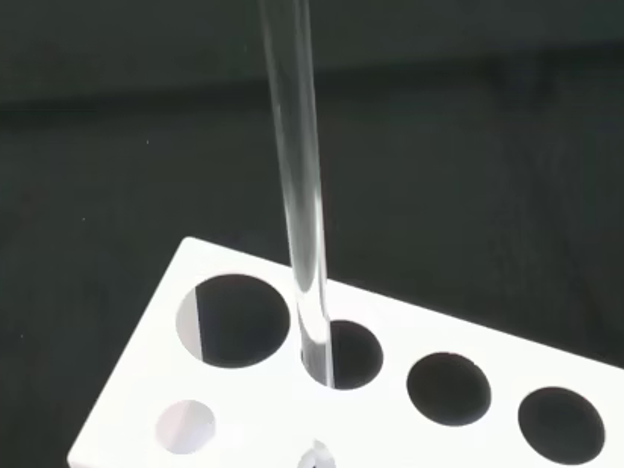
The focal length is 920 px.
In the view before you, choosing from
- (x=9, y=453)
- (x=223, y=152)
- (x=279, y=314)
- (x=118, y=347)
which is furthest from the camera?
(x=223, y=152)

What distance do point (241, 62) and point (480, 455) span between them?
9.93 inches

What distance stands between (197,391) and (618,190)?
0.231 metres

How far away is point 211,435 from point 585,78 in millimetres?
281

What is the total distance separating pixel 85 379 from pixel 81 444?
10.8 cm

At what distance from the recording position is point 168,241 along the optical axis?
0.366 m

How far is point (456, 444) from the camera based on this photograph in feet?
0.748

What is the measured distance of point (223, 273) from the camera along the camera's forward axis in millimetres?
256

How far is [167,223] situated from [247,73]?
0.093 metres

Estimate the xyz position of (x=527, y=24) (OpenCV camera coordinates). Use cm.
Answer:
(10.5, -10.2, 45.2)

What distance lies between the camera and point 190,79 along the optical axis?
420mm

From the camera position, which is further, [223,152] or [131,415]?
[223,152]

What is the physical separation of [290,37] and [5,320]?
0.744 ft

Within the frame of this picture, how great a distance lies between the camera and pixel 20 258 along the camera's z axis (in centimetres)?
35.7

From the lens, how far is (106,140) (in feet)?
1.298

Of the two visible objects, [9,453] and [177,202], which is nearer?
[9,453]

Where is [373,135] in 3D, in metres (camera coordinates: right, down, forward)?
(0.027, -0.043, 0.405)

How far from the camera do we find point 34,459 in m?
0.310

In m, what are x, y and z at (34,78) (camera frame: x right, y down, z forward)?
(-0.126, -0.071, 0.416)

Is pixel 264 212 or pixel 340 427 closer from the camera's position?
pixel 340 427

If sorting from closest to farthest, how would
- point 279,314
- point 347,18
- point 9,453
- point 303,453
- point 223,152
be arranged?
point 303,453 < point 279,314 < point 9,453 < point 223,152 < point 347,18

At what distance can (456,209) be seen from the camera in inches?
15.04

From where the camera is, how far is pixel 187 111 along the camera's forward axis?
40.8cm
